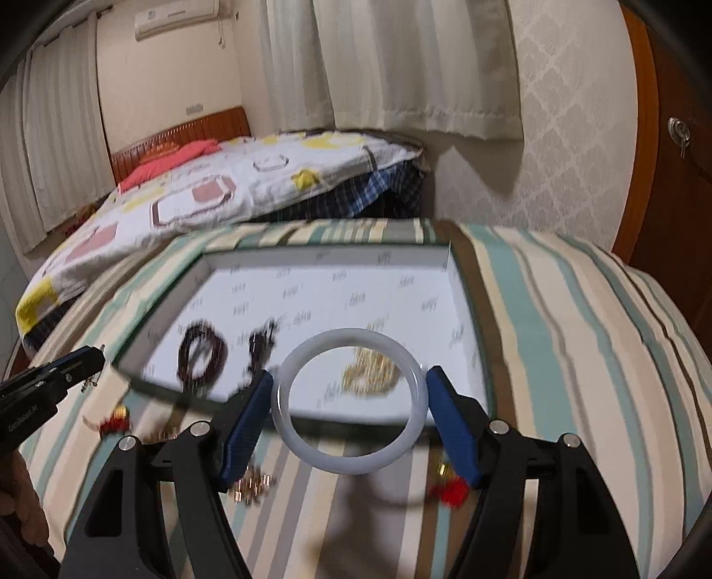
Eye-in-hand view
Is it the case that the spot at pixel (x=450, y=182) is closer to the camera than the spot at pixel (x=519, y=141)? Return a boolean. False
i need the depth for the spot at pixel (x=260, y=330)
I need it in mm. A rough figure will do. Roughly 242mm
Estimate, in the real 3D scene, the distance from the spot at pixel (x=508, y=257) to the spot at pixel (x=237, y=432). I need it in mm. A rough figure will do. Roughly 351mm
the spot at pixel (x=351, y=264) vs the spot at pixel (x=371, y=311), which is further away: The spot at pixel (x=351, y=264)
